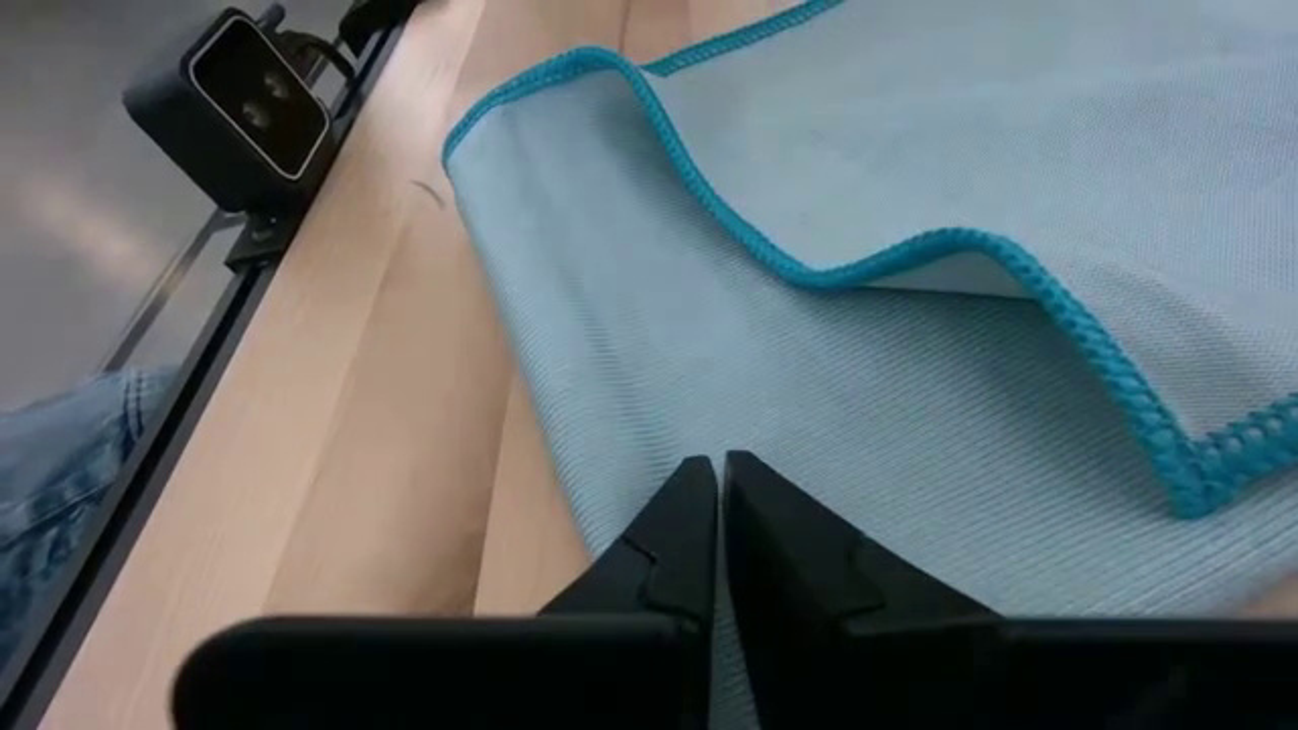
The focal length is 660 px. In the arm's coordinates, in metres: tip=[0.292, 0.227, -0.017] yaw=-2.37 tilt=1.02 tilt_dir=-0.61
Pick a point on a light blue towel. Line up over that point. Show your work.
Light blue towel: at (966, 254)
Going straight down, the gripper lands at: (715, 479)
Gap right in the picture: about 0.046 m
Gap up in the picture: about 0.027 m
Picture right, in the arm's axes = (cos(yaw), sin(yaw)) = (cos(-2.37), sin(-2.37)) = (-0.717, -0.697)
Picture up, in the arm's axes = (-sin(yaw), cos(yaw)) = (0.697, -0.717)
Move = gap right * picture right + gap up * picture up = 0.046 * (-0.717, -0.697) + 0.027 * (0.697, -0.717) = (-0.014, -0.051) m
New position = tip + move = (0.292, 0.227) + (-0.014, -0.051) = (0.278, 0.176) m
Length of the move = sqrt((-0.014)^2 + (-0.051)^2) = 0.053 m
Lined up to begin with (within 0.02 m)? 0.053 >= 0.02, so no
